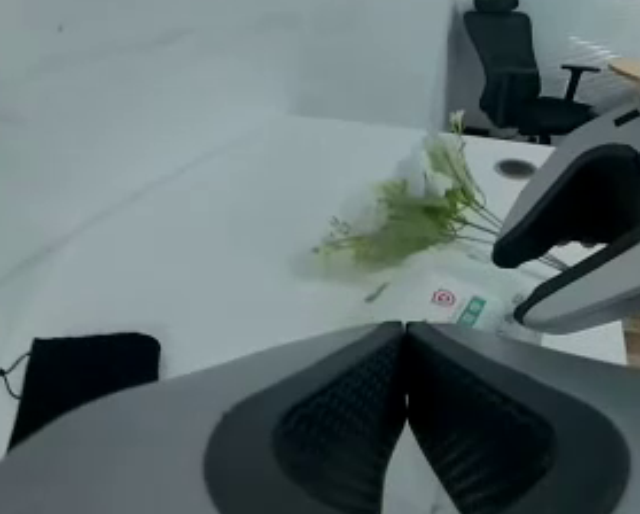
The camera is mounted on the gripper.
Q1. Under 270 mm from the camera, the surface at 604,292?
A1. yes

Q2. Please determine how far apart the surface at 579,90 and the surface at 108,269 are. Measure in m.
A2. 2.295

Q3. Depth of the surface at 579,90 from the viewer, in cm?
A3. 150.5

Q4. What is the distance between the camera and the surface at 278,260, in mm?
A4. 367

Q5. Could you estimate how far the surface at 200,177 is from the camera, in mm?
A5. 524

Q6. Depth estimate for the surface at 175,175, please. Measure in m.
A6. 0.536

